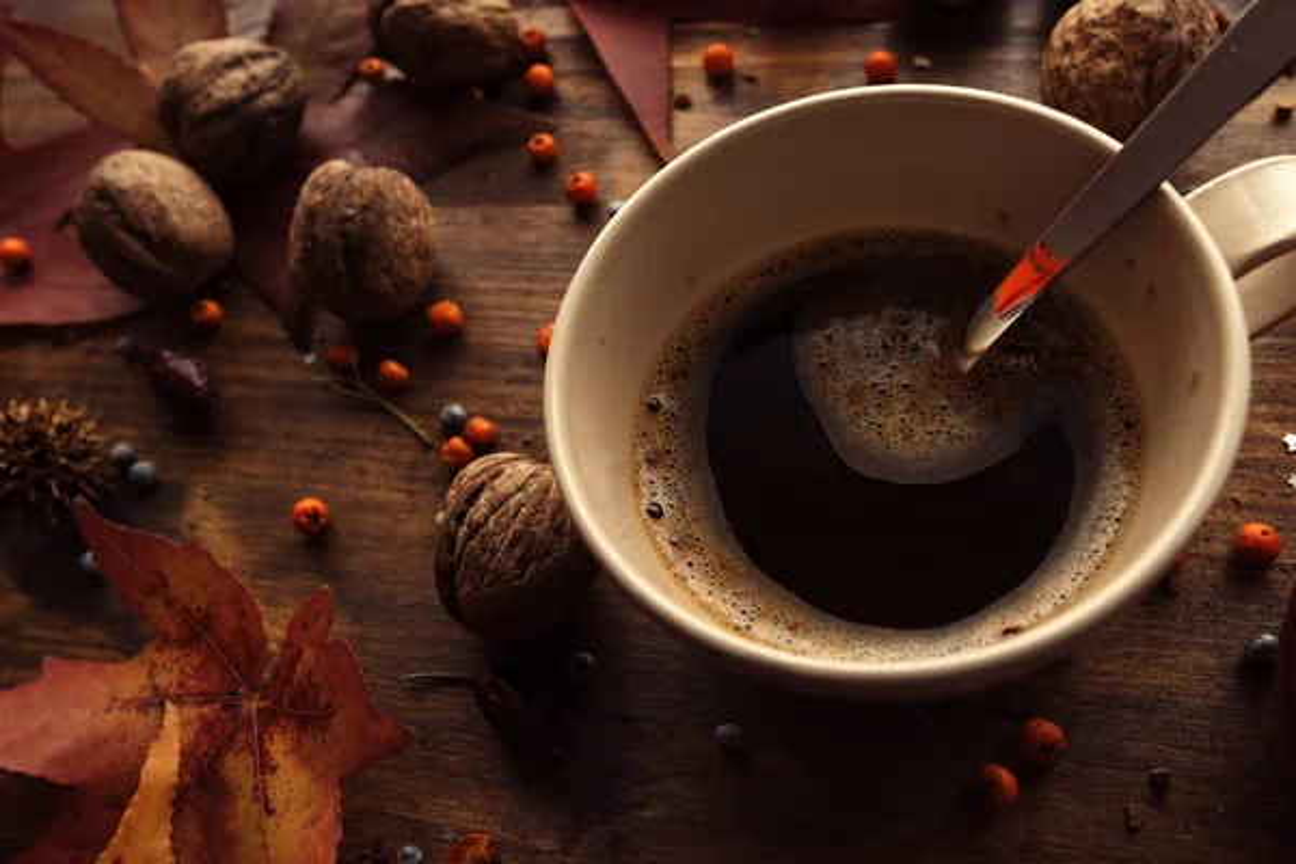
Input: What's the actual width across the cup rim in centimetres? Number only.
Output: 10.2
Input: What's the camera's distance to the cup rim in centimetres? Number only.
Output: 30.7
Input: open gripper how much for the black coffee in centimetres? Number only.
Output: 8.8
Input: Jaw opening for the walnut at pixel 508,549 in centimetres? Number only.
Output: 3.4
